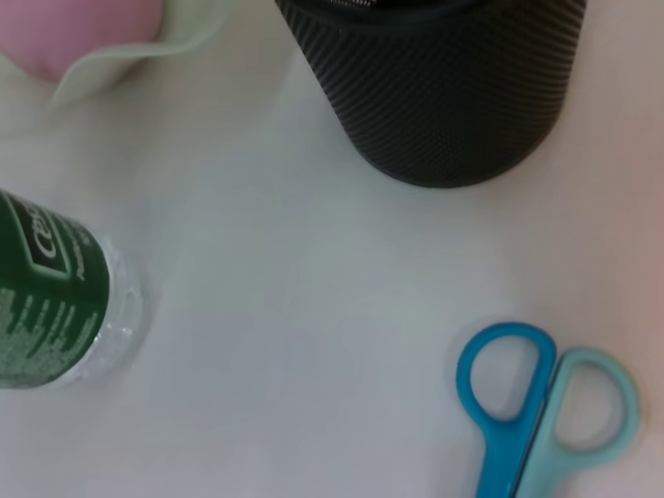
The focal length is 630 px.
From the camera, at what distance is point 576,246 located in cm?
20.1

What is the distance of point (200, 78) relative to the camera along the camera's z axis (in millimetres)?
249

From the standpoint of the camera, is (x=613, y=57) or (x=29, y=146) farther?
(x=29, y=146)

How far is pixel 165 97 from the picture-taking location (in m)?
0.251

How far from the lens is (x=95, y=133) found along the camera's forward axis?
25.5 centimetres

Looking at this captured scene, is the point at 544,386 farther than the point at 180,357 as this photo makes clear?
No

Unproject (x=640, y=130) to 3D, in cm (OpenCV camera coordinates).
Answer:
(9.7, -3.9, 20.5)

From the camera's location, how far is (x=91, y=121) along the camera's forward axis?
0.257m

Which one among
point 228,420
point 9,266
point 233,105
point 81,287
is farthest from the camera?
point 233,105

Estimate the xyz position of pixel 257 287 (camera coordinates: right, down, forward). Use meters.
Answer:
(-0.029, 0.013, 0.223)

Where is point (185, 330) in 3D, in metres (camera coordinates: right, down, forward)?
(-0.055, 0.029, 0.226)

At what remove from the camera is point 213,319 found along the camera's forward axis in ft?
0.737

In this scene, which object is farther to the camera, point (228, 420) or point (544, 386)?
point (228, 420)

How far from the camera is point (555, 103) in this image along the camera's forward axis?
7.60 inches

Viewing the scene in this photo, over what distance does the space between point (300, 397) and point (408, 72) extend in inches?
4.60

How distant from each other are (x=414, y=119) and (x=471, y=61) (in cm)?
3.0

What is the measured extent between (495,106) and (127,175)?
149mm

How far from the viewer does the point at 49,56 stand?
227 millimetres

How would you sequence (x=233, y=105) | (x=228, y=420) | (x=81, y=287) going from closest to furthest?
1. (x=81, y=287)
2. (x=228, y=420)
3. (x=233, y=105)

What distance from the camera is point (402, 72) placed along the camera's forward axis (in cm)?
14.1

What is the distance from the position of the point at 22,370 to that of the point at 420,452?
0.396ft

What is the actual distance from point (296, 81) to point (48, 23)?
3.44 inches

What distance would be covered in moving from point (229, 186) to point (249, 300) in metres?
0.045
